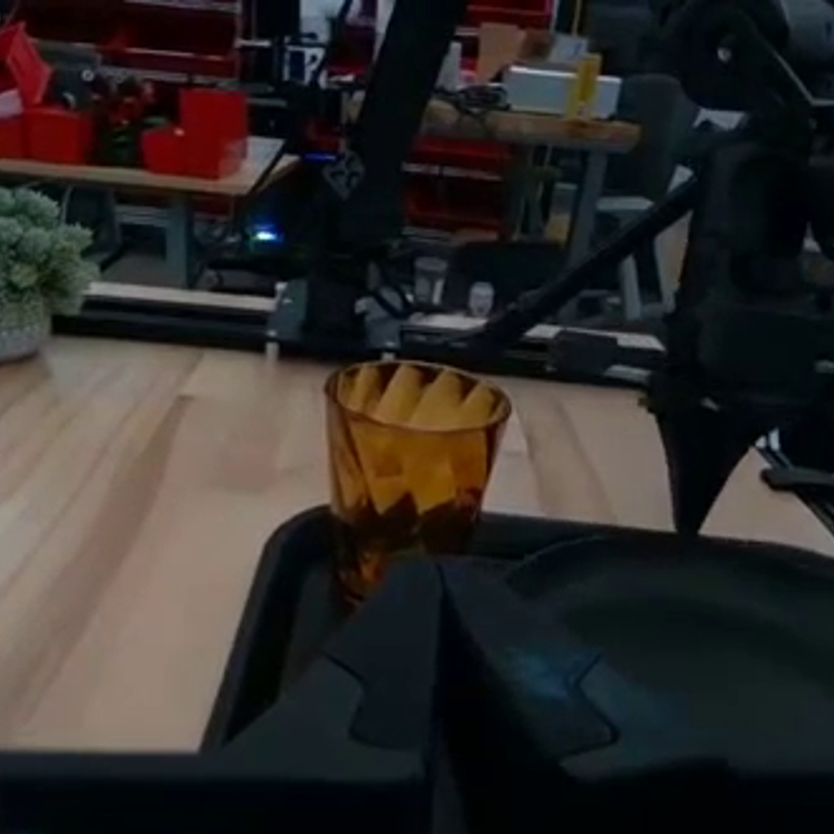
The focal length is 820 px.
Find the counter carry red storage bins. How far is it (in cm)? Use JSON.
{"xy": [76, 122], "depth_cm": 238.3}
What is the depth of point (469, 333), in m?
0.821
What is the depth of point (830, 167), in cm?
36.8
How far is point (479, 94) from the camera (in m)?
2.313
